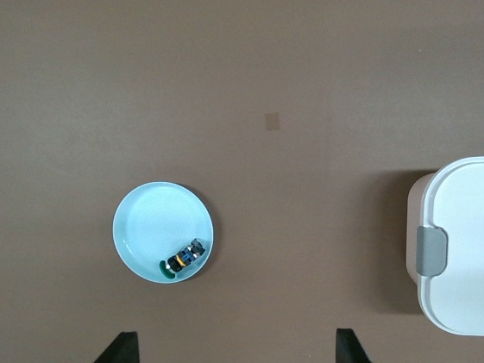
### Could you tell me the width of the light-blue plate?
7.2 in

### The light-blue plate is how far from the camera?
23.9 in

